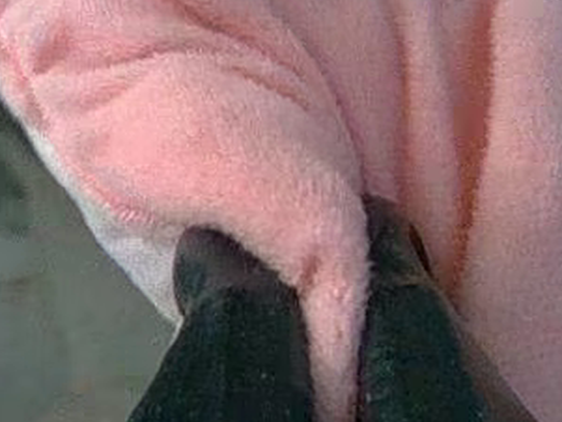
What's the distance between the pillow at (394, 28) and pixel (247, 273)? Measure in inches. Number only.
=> 2.2
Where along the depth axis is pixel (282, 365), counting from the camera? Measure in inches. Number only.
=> 2.6
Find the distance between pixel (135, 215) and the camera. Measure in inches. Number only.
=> 3.8
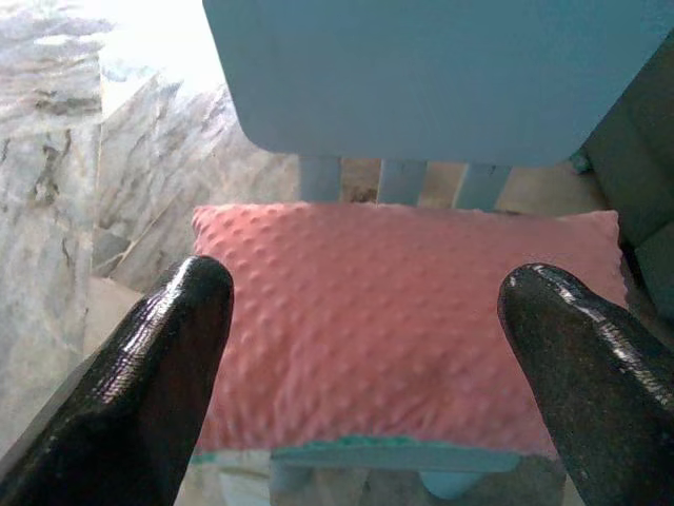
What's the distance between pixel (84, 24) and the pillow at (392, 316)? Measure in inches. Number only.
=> 57.4
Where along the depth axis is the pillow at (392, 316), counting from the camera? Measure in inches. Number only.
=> 13.4
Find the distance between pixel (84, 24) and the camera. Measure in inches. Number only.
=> 50.6
